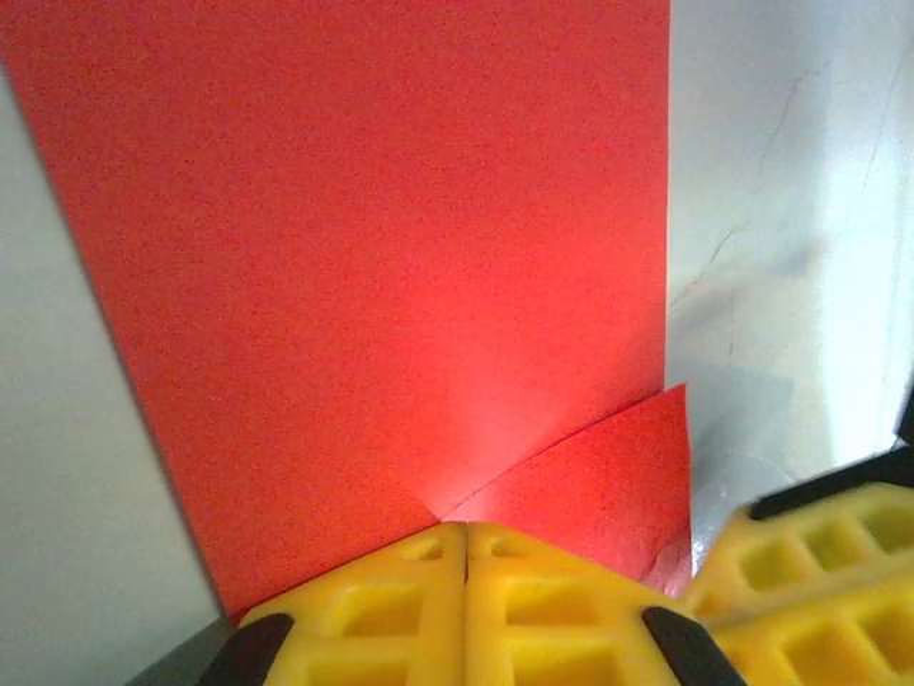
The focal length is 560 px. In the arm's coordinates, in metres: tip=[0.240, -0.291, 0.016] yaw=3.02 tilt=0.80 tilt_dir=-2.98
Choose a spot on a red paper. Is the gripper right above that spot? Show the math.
Red paper: pixel (369, 225)
Going straight down, the gripper lands at: (460, 547)
Offset right in the picture ≈ -0.017 m
Offset up in the picture ≈ 0.053 m
Picture right, in the arm's axes = (cos(yaw), sin(yaw)) = (cos(3.02), sin(3.02)) = (-0.993, 0.121)
Picture up, in the arm's axes = (-sin(yaw), cos(yaw)) = (-0.121, -0.993)
Move = offset right · picture right + offset up · picture up = -0.017 · (-0.993, 0.121) + 0.053 · (-0.121, -0.993) = (0.010, -0.055) m
Target = tip + move = (0.240, -0.291) + (0.010, -0.055) = (0.250, -0.346) m
Length of the move = √(0.010² + (-0.055)²) = 0.056 m
Lined up (within 0.02 m)? 0.056 ≥ 0.02, so no
